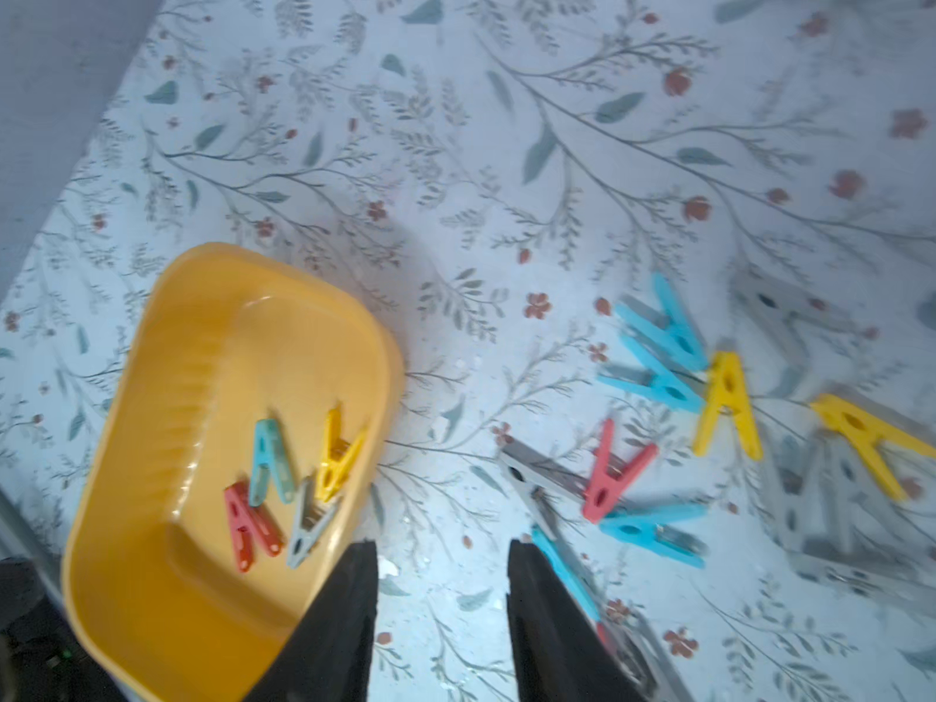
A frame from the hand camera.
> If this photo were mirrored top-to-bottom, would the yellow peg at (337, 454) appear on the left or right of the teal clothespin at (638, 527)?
Left
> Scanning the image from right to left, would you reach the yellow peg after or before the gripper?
After
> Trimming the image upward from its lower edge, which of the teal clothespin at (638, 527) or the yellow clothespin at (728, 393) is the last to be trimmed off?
The yellow clothespin
